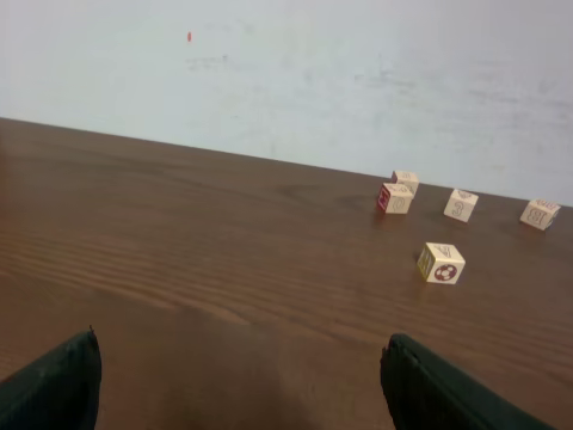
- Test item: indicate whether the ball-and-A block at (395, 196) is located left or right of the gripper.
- Right
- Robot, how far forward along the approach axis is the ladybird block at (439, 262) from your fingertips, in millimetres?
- 246 millimetres
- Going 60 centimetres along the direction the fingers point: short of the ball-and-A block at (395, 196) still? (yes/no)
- No
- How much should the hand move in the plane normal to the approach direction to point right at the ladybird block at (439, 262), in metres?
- 0.190 metres to the right and 0.133 metres down
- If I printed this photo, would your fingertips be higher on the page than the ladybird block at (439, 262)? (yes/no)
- No
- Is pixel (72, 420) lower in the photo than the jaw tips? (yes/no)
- Yes
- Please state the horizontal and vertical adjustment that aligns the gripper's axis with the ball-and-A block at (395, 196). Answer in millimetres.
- 190 millimetres to the right and 119 millimetres down
